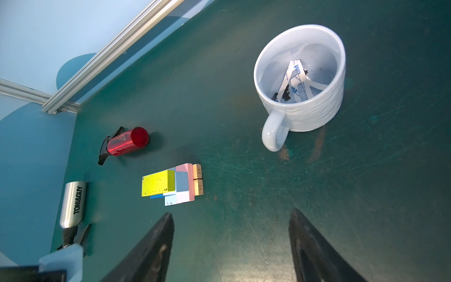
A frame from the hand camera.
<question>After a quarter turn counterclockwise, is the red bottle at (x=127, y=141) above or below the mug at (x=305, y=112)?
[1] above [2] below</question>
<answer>[2] below</answer>
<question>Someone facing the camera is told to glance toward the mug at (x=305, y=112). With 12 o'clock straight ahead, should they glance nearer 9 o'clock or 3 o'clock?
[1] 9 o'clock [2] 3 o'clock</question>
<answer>[1] 9 o'clock</answer>
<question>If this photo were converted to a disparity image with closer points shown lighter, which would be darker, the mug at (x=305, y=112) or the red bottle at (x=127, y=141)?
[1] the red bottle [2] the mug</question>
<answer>[1] the red bottle</answer>
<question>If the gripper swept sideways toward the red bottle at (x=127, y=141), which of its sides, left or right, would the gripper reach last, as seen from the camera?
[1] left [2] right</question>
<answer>[1] left</answer>
